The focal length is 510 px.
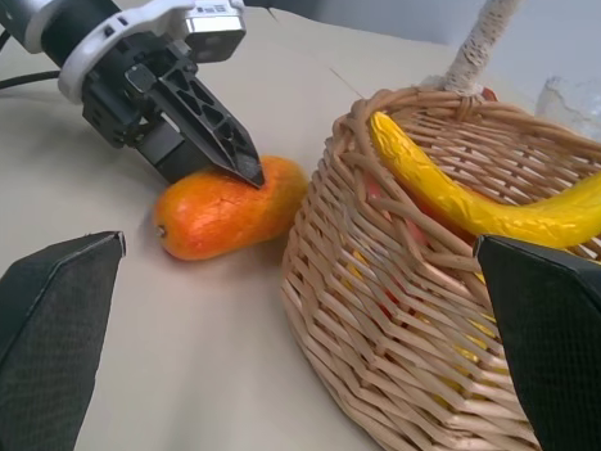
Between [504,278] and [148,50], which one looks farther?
[148,50]

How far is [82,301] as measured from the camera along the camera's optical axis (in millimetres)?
77

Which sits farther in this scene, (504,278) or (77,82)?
(77,82)

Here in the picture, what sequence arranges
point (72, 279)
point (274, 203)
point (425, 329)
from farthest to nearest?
point (274, 203)
point (425, 329)
point (72, 279)

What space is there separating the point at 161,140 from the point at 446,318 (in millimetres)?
172

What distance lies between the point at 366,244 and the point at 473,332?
0.159ft

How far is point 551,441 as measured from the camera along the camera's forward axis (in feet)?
0.257

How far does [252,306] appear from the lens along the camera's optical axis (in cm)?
27.4

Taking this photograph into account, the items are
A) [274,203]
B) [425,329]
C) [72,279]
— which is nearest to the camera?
[72,279]

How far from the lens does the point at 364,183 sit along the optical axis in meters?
0.198

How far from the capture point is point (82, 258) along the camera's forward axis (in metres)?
0.077

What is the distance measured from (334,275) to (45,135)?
22.3 centimetres

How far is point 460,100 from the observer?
1.023 ft

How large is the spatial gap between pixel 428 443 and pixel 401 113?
180 mm

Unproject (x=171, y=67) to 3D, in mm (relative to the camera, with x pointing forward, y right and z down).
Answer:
(247, -64, -78)

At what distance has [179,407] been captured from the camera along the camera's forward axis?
0.216m

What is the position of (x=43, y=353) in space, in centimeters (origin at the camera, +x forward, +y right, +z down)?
(6.2, -3.3, 1.6)

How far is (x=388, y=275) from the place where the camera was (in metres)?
0.189

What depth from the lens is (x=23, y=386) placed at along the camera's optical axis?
0.187 feet

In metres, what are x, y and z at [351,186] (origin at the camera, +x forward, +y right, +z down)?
(0.204, 0.020, -0.015)

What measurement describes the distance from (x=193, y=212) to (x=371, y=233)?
0.302 feet

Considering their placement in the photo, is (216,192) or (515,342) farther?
(216,192)

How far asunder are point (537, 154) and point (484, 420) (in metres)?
0.195
